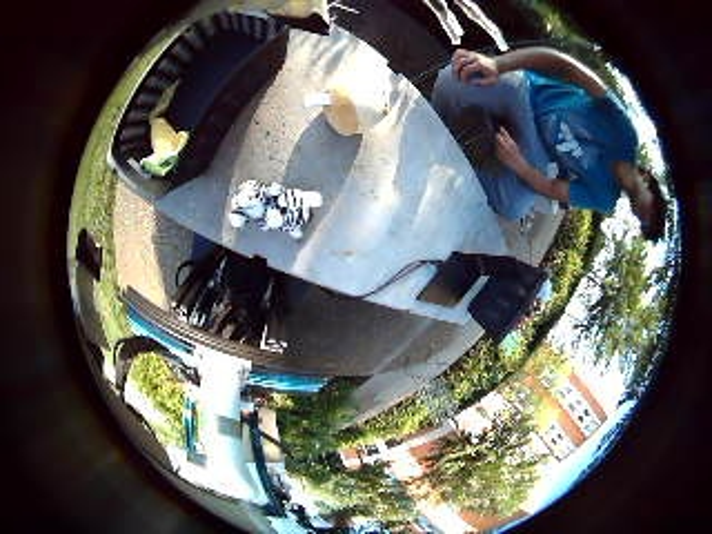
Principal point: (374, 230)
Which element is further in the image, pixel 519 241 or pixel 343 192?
pixel 519 241

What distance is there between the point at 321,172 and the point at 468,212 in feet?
1.733

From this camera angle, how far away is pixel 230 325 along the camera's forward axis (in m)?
0.408

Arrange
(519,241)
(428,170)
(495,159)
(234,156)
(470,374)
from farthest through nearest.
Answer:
(470,374) → (519,241) → (495,159) → (428,170) → (234,156)

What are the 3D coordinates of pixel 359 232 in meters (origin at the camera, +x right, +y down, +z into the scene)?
(-0.034, -0.039, 0.442)

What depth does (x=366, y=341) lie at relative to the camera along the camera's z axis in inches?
60.19

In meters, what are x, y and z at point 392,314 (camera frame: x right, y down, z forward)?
(0.192, 0.628, 1.494)

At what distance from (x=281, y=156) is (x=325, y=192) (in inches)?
4.91

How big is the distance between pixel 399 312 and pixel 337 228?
1.334 m

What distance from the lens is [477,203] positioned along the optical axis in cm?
57.2

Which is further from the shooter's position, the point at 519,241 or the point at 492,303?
the point at 519,241

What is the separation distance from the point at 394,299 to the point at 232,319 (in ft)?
1.911

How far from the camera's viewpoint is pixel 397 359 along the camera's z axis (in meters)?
1.994

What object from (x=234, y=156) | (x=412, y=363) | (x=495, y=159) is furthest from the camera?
(x=412, y=363)

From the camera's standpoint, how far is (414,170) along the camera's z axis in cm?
41.9

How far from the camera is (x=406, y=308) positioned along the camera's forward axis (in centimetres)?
68.7

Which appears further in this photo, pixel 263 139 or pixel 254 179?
pixel 254 179

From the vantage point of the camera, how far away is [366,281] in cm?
53.3

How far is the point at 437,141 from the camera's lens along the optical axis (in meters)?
0.406

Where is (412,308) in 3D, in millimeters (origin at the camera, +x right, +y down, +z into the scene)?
(180, 269, 707)

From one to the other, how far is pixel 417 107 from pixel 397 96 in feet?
0.206

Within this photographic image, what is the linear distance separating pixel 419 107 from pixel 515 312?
982 millimetres

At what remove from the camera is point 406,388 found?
9.808 ft
